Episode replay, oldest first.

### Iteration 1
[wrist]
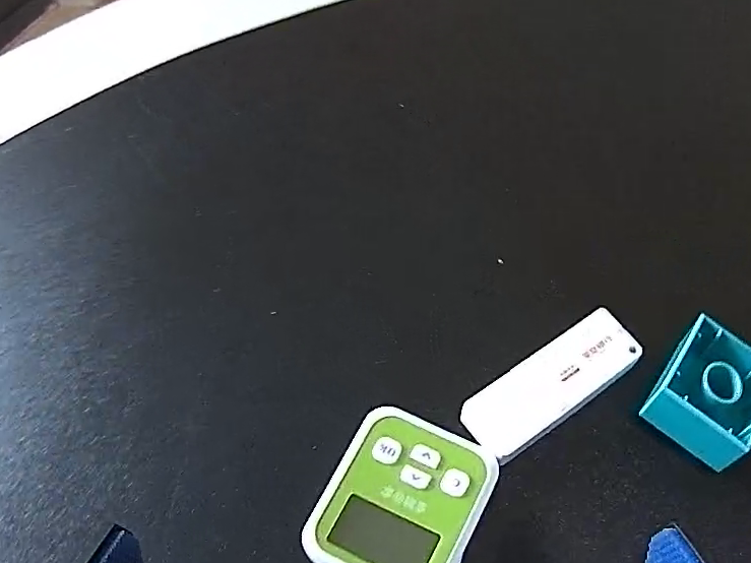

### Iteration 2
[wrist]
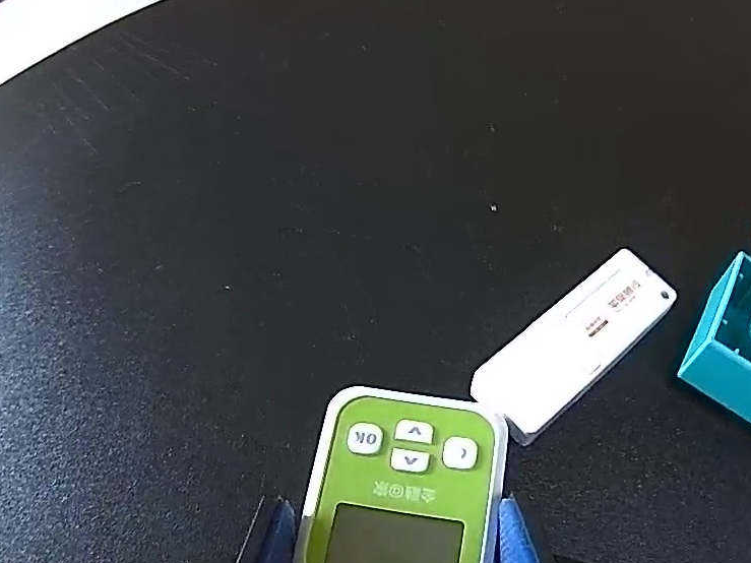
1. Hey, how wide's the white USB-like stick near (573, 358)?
approx. 0.8 in
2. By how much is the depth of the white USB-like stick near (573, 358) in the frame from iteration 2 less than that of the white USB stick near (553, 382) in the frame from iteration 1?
1.3 in
